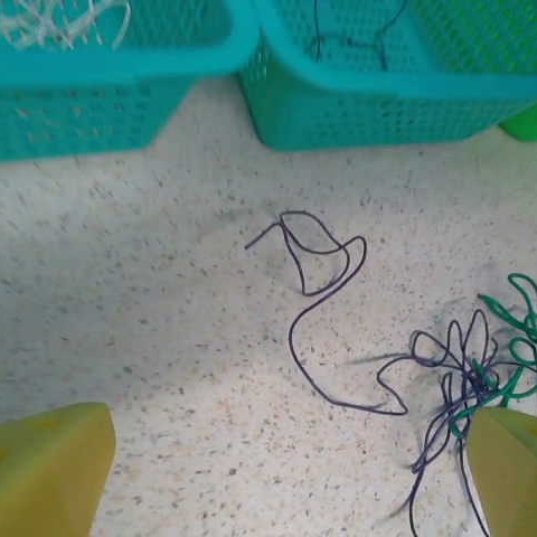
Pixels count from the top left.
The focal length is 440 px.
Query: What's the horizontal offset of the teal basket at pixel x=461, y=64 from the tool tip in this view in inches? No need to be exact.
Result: right by 6
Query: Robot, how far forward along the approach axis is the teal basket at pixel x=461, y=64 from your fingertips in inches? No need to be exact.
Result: 14
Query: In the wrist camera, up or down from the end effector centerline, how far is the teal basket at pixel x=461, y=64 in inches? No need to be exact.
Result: up by 2
